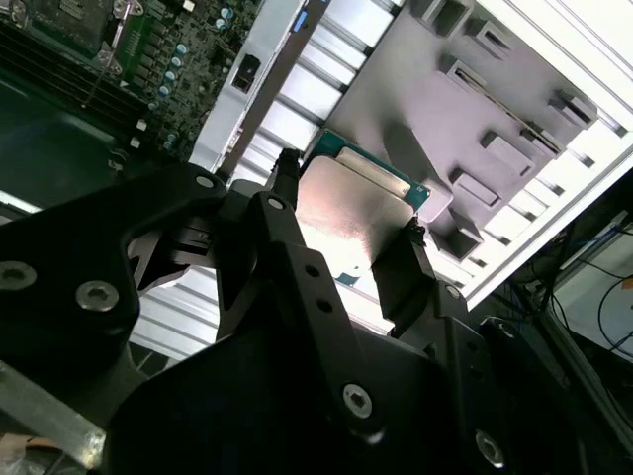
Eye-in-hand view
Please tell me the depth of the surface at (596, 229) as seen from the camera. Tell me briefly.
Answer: About 119.6 cm.
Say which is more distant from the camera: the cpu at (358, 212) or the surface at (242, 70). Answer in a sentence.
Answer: The surface at (242, 70) is more distant.
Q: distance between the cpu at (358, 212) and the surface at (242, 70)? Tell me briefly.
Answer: About 12.0 cm.
